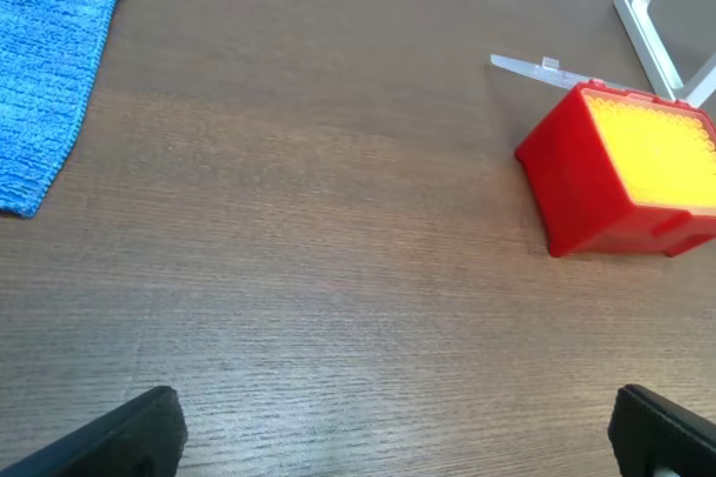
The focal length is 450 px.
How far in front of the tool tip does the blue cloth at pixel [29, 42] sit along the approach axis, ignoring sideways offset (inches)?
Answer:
around 5.5 in
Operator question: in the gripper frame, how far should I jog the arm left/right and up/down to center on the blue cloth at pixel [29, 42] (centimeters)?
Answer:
left 17.0 cm, up 6.9 cm
